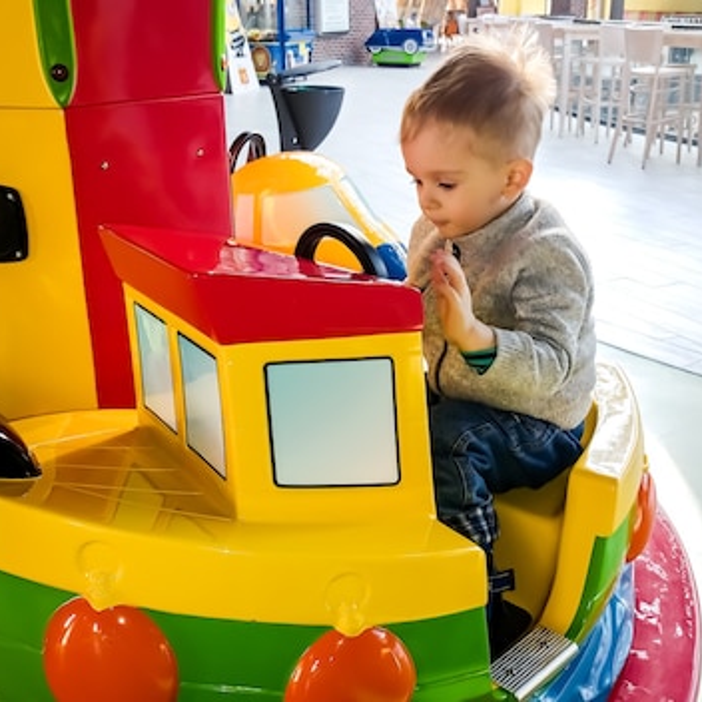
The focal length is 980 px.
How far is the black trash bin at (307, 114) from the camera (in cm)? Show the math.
Edges: (271, 93), (345, 93)
Actual span ≈ 21.9 cm
Apparent span = 345 - 271 = 74 px
Depth = focal length × actual span / apparent span = 980 × 21.9 / 74 = 290.0 cm
